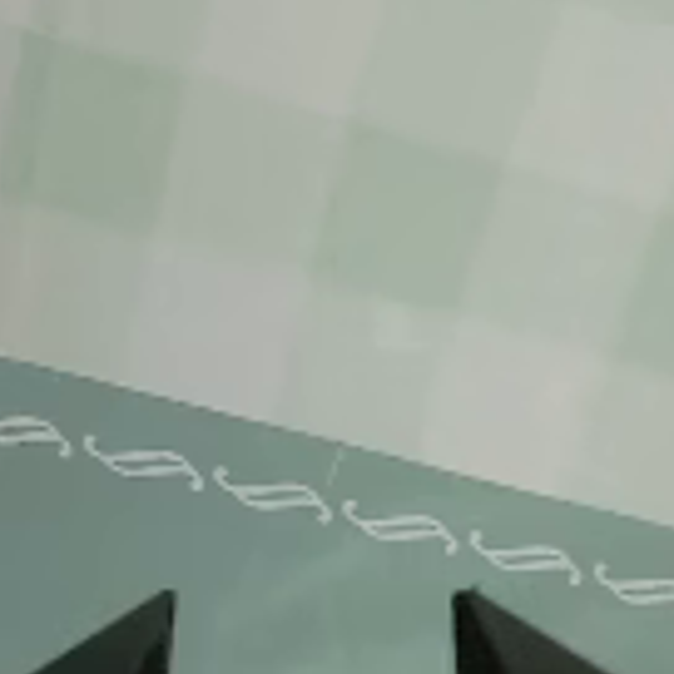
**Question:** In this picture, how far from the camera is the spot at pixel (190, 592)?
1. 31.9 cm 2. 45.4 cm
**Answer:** 1

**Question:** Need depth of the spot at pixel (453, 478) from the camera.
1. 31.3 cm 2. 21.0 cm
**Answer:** 1

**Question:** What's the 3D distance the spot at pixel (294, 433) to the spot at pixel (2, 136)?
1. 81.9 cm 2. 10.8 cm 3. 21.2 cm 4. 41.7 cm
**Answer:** 2

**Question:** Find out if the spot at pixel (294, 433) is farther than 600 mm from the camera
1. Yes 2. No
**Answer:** 2

